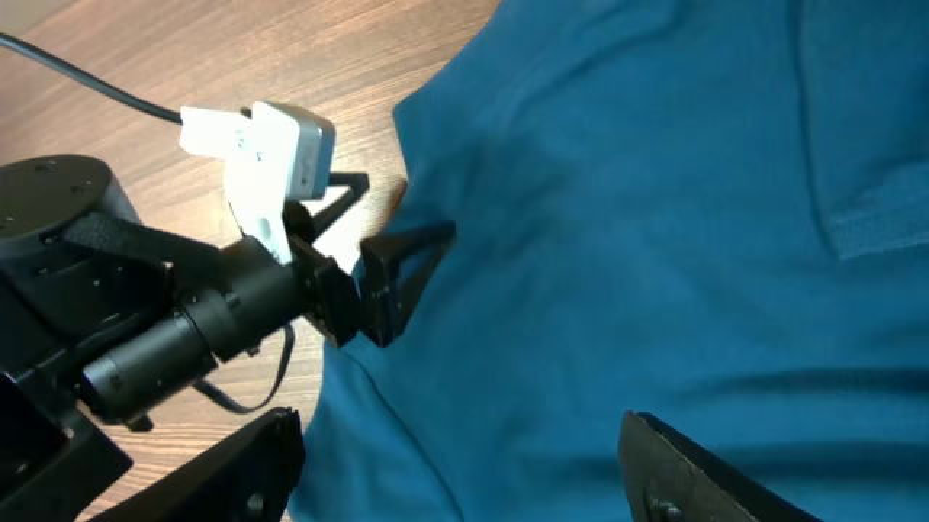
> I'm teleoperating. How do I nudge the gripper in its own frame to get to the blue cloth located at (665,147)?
The blue cloth is 0.129m right, 0.012m up and 0.231m forward.
